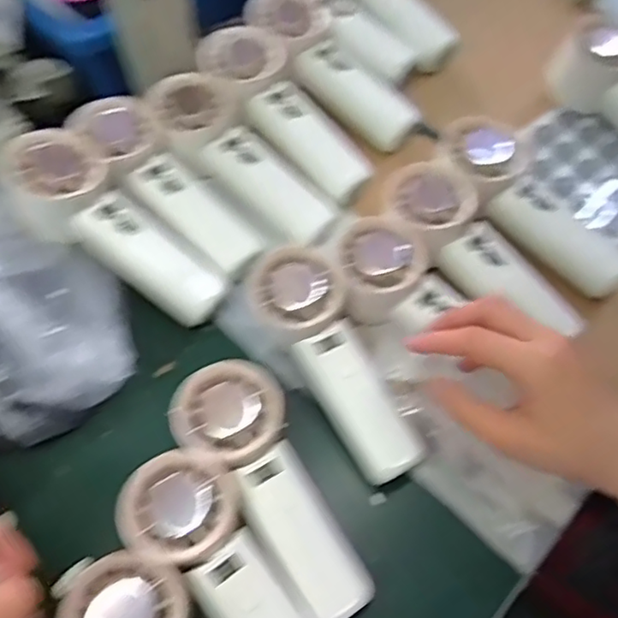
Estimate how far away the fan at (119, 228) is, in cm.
40.3
